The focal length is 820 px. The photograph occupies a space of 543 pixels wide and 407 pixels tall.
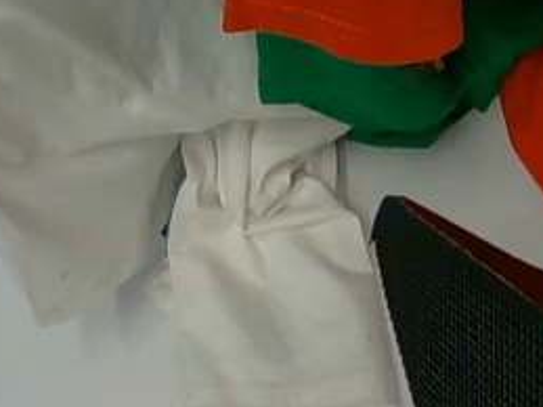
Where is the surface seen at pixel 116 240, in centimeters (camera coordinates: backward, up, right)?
(-52.9, -2.4, -10.1)

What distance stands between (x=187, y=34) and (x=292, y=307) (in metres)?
0.186

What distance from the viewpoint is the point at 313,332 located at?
0.519m

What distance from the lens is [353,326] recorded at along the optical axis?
1.666 feet

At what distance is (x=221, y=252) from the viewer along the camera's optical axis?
569mm

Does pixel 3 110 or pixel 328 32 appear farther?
pixel 3 110

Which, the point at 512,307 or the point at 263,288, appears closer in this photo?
the point at 512,307

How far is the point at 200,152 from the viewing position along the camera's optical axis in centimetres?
54.8

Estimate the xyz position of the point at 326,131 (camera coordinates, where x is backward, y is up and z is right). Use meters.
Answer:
(-0.528, 0.046, 0.033)

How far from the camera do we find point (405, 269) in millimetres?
141

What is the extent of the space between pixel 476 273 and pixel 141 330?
0.498 meters

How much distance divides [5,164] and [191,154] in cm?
14.5

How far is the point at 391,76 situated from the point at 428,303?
29.1 centimetres

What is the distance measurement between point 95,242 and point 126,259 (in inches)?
1.19

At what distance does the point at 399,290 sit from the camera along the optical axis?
0.478ft

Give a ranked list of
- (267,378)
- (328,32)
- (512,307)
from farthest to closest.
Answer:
(267,378) → (328,32) → (512,307)

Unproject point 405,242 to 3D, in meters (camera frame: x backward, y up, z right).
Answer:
(-0.142, -0.006, 0.022)

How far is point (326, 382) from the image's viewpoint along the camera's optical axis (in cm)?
50.6

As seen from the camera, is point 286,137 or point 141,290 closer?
point 286,137

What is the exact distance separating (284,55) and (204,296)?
0.198 metres

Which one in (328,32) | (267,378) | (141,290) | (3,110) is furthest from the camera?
(141,290)

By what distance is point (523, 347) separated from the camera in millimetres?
101

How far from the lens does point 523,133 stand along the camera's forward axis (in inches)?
20.48
